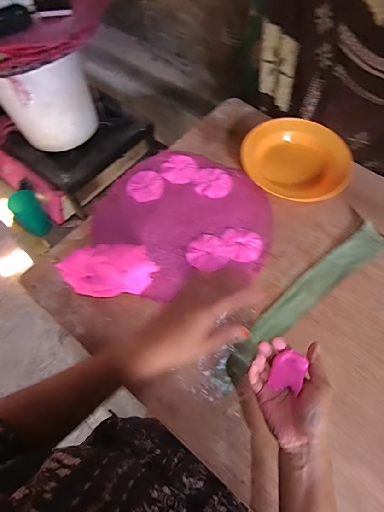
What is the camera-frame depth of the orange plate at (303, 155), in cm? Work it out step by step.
Edges: (240, 160), (353, 161)
Physical size across the view ~ 24.0 cm
Apparent size = sqrt((353 - 240)**2 + (161 - 160)**2) = 113 px
Focal length ~ 320 px
Depth = focal length * physical size / apparent size = 320 * 24.0 / 113 = 68.0 cm
